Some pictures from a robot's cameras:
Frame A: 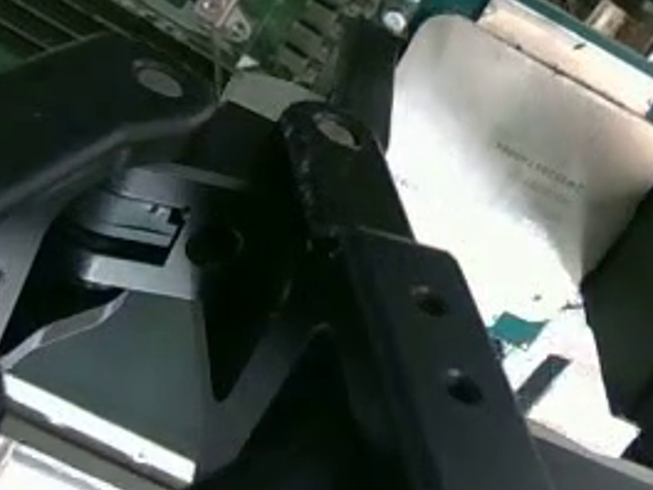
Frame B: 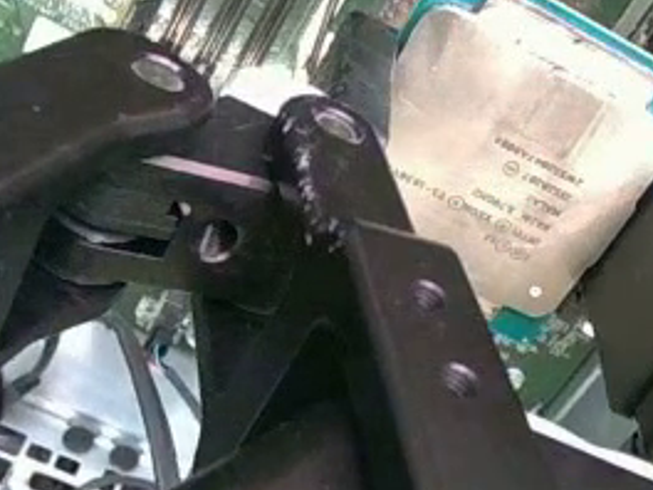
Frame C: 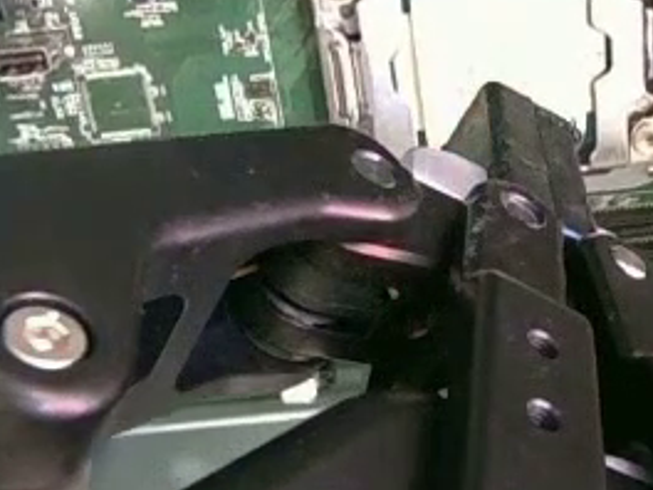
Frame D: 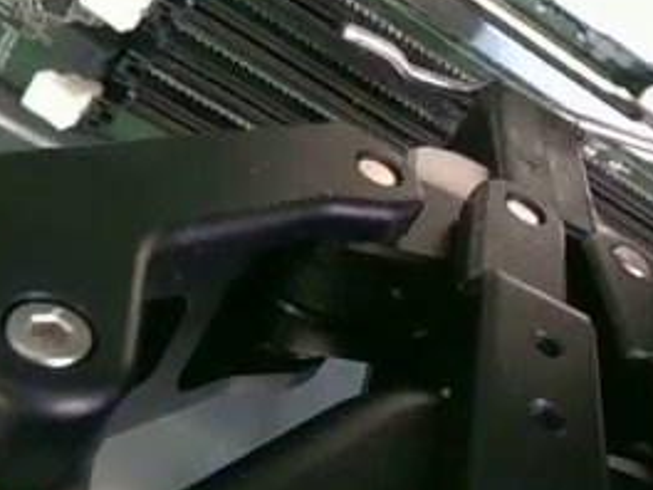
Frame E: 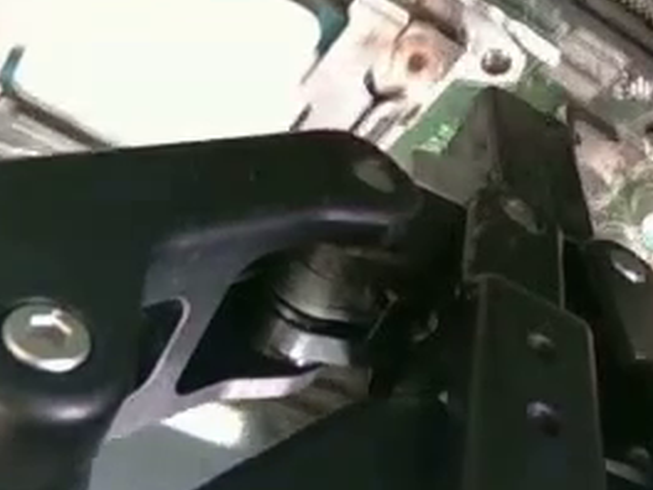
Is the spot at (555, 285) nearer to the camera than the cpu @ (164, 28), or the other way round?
Should be the spot at (555, 285).
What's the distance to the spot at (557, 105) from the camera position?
The camera is 17.2 cm from the spot at (557, 105).
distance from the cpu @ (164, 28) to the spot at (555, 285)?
roughly 8.1 cm
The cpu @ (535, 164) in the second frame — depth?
Close to 14.4 cm.
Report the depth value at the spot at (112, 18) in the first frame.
The spot at (112, 18) in the first frame sits about 36.4 cm away.
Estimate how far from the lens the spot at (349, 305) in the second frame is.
Estimated at 8.6 cm.
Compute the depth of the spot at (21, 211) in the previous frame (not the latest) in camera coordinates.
8.6 cm or so.
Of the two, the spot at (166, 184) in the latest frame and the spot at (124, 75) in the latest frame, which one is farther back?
That's the spot at (124, 75) in the latest frame.
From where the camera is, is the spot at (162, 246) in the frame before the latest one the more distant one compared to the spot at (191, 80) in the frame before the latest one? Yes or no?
no
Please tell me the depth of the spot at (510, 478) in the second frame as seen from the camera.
Roughly 7.3 cm from the viewpoint.
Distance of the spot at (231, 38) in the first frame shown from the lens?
The camera is 36.4 cm from the spot at (231, 38) in the first frame shown.
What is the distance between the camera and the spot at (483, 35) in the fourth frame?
That's 16.3 cm.
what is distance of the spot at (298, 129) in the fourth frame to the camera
11.6 cm from the camera.
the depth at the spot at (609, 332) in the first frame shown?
Looks like 14.3 cm.
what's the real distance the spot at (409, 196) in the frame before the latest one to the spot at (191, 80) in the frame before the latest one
I'd say 6.7 cm.
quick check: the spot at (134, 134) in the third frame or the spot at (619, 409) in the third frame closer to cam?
That would be the spot at (619, 409) in the third frame.
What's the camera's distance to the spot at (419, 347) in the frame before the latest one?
11.4 cm, roughly.
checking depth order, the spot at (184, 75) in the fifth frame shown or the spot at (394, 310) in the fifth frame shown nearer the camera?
The spot at (394, 310) in the fifth frame shown is in front.
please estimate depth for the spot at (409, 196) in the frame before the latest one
11.5 cm from the camera.
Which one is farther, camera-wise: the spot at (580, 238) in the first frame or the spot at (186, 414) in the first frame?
The spot at (186, 414) in the first frame, I'd say.
